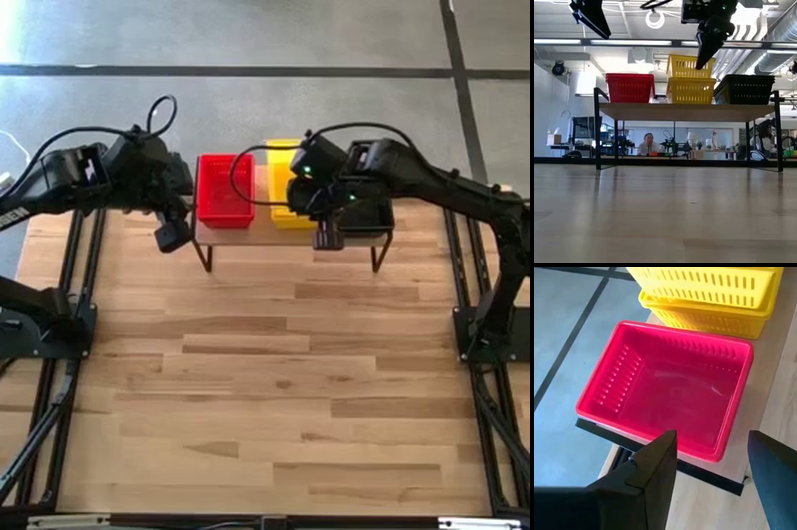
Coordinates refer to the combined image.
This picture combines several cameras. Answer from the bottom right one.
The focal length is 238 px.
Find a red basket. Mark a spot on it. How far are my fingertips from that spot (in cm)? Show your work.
Where the fingertips would meet: at (717, 442), depth: about 11.0 cm
Red basket: at (672, 392), depth: about 28.7 cm
Ahead = object depth - fingertip depth = 28.7 - 11.0 = 17.7 cm
Right of the fingertips: about -3.8 cm
Down from the fingertips: about -2.9 cm
Distance = sqrt(ahead^2 + right^2 + down^2) = sqrt(17.7^2 + (-3.8)^2 + (-2.9)^2) = 18.3 cm
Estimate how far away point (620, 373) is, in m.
0.283
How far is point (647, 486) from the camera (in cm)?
5.9
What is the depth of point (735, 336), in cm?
29.9
